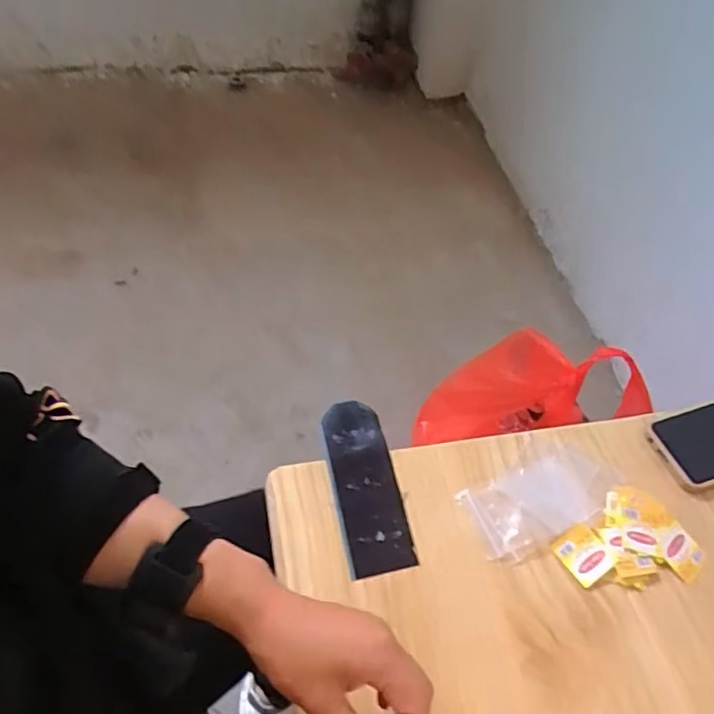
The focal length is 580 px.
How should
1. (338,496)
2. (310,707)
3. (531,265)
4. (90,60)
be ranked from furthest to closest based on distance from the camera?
(90,60) > (531,265) > (338,496) > (310,707)

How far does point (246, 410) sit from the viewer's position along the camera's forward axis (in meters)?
1.204

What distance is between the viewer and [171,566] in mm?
326

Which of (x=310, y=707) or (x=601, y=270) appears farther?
(x=601, y=270)

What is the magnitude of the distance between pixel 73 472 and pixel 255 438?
31.43 inches

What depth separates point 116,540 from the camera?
12.89 inches

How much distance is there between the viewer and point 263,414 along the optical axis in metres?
1.180

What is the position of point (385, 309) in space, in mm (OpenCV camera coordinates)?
(89, -145, 1804)

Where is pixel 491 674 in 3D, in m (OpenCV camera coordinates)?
(0.103, 0.243, 0.431)

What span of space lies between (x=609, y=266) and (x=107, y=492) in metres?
1.382

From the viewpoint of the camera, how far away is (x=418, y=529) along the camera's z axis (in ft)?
1.644

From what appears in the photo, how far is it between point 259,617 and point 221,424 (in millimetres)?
898

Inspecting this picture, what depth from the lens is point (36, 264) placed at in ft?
4.660

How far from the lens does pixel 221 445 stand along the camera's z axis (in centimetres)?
115.4

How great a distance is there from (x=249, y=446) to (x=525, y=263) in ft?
3.209

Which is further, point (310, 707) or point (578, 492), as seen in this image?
point (578, 492)

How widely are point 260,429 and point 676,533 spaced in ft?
2.615

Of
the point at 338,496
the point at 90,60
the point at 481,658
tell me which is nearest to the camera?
the point at 481,658

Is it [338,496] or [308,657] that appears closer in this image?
[308,657]

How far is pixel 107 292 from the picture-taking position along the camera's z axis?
1.402m

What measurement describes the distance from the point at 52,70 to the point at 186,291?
44.11 inches

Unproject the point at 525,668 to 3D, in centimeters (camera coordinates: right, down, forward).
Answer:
(13.1, 24.2, 43.6)

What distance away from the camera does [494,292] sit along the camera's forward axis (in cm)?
168.4
